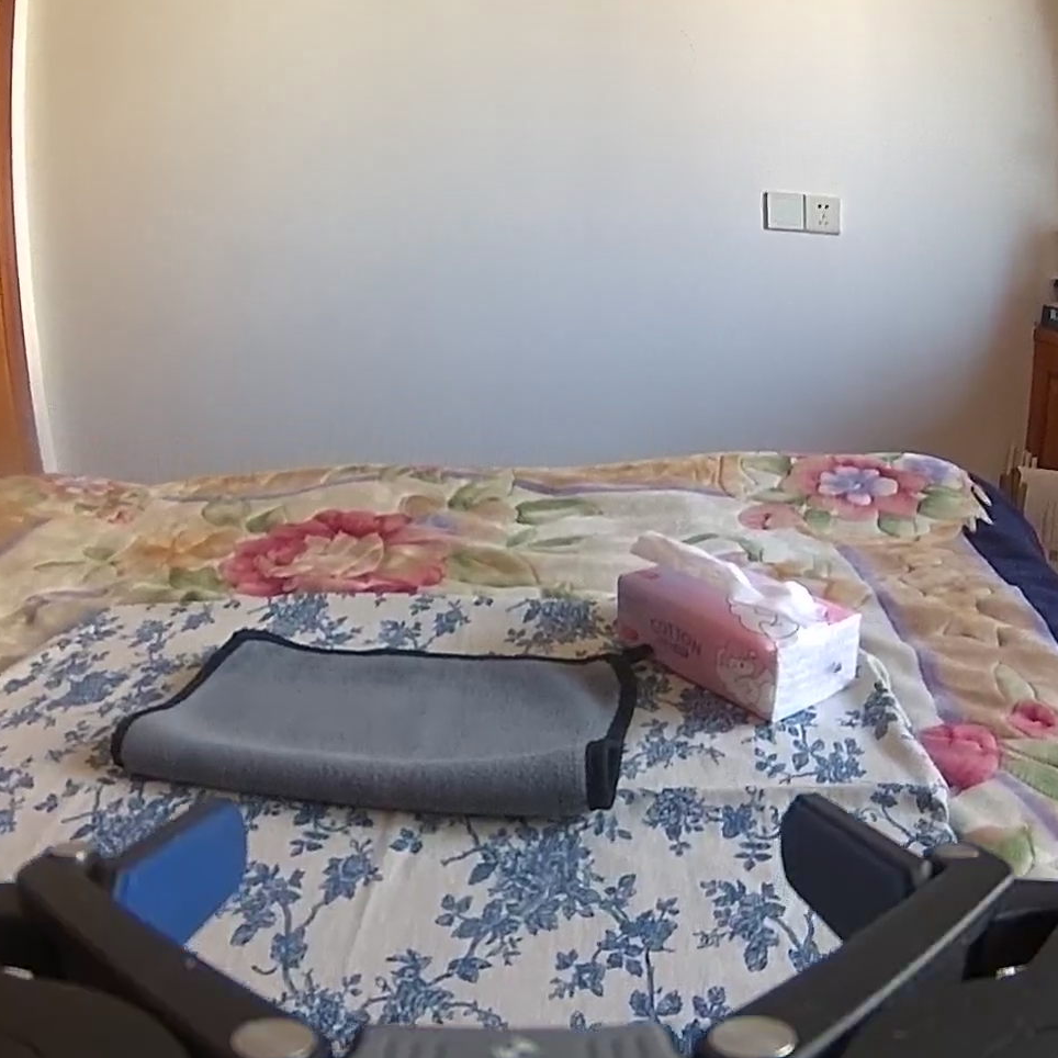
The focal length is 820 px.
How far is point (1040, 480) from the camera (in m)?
1.389
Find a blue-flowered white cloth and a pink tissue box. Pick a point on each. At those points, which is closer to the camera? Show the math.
Blue-flowered white cloth: at (656, 904), depth ≈ 34.6 cm
Pink tissue box: at (766, 661), depth ≈ 47.2 cm
Comparison: 34.6 < 47.2
Answer: blue-flowered white cloth
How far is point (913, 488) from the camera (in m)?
0.936
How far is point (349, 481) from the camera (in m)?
1.052
